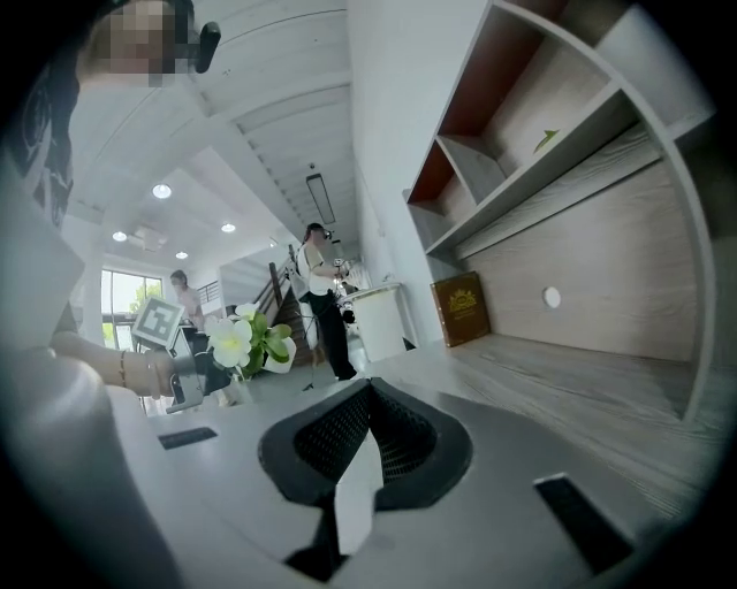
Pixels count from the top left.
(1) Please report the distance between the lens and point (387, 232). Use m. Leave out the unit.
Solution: 1.531
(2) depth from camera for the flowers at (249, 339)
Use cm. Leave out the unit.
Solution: 19.1
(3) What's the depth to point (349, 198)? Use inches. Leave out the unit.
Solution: 111.6
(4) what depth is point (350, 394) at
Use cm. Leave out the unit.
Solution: 8.7
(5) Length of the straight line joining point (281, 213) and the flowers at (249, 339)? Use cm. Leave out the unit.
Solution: 287.0
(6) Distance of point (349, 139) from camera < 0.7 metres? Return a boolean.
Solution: False
